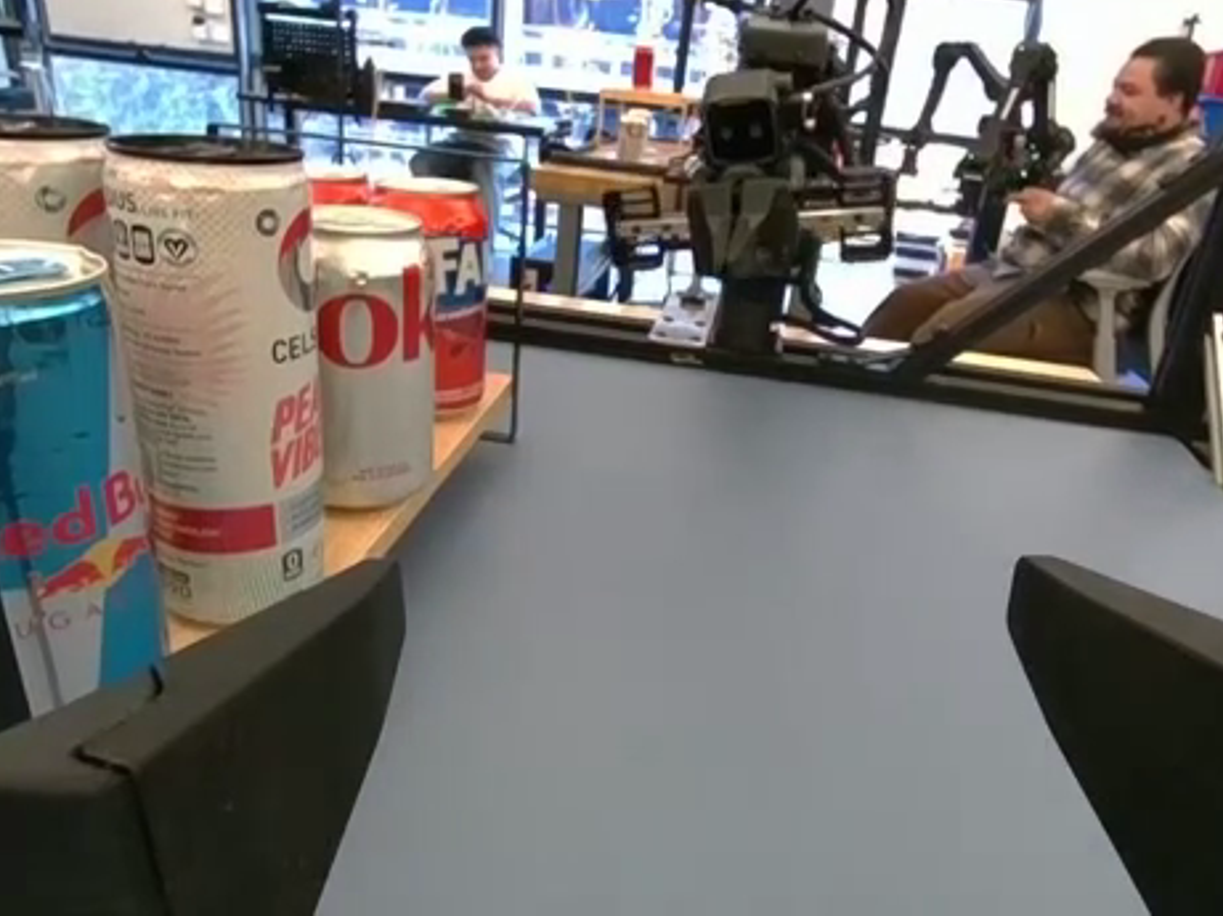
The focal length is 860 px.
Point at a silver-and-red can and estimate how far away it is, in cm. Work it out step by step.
Position in the image: (370, 269)
Endpoints: (371, 209), (382, 506)
Size in the image = √((382 − 371)² + (506 − 209)²) = 297 px
Actual size ≈ 12.3 cm
Depth = focal length × actual size / size in the image = 860 × 12.3 / 297 = 35.6 cm
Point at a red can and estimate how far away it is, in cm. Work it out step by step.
Position in the image: (441, 200)
Endpoints: (421, 178), (484, 387)
Size in the image = √((484 − 421)² + (387 − 178)²) = 218 px
Actual size ≈ 12.2 cm
Depth = focal length × actual size / size in the image = 860 × 12.2 / 218 = 48.1 cm
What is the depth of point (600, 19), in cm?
364.0
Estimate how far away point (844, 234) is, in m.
0.541
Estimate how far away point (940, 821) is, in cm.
31.2
